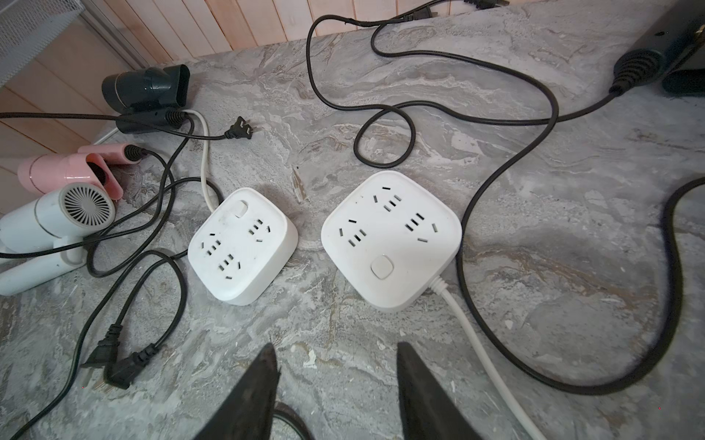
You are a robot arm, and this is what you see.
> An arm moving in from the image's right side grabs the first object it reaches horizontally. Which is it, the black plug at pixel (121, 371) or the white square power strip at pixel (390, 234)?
The white square power strip.
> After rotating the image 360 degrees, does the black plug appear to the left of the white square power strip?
Yes.
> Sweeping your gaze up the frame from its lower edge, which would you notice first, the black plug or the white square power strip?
The black plug.
